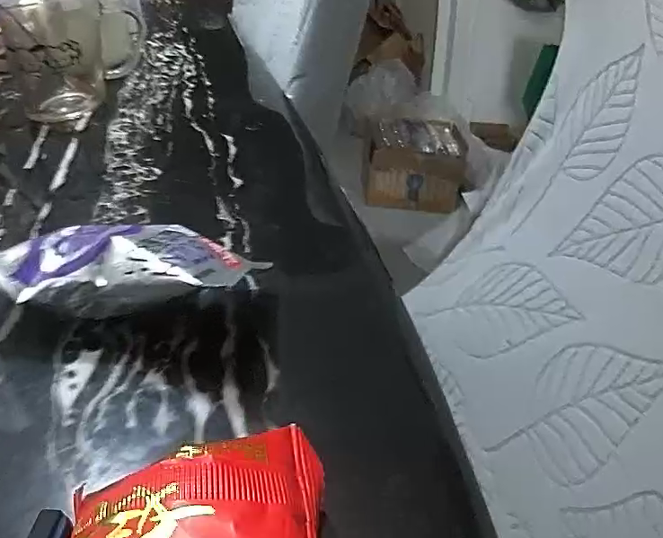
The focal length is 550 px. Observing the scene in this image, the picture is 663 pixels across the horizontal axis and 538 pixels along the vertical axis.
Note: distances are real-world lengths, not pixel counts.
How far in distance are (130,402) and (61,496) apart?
0.152 ft

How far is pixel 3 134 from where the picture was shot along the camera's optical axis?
400mm

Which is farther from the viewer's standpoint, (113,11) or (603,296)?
(113,11)

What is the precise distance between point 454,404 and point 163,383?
327 millimetres

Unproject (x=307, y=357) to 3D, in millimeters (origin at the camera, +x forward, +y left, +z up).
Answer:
(224, 10, -36)

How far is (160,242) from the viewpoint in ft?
0.679

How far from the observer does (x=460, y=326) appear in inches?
19.45

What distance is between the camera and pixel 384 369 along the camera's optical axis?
0.224 metres

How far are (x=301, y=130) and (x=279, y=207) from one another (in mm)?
119

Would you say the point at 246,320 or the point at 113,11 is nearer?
the point at 246,320

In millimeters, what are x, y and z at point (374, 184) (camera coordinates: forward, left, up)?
(1737, -141, 266)

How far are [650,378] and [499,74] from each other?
1912 millimetres

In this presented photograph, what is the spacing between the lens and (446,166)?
1.700 meters

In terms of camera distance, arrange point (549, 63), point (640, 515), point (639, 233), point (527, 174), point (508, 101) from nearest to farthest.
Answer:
point (640, 515) < point (639, 233) < point (527, 174) < point (549, 63) < point (508, 101)

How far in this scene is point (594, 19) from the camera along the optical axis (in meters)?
0.409

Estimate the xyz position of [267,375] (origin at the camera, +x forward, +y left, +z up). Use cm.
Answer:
(21.4, 2.5, -4.2)

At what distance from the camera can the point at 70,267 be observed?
0.672ft

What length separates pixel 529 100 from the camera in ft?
6.400

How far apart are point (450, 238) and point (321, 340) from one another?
145.7 centimetres

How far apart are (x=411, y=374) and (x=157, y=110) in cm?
31.9

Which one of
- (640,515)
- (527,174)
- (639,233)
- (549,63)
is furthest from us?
(549,63)

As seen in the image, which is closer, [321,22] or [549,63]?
[321,22]

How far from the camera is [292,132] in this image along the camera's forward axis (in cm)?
40.4
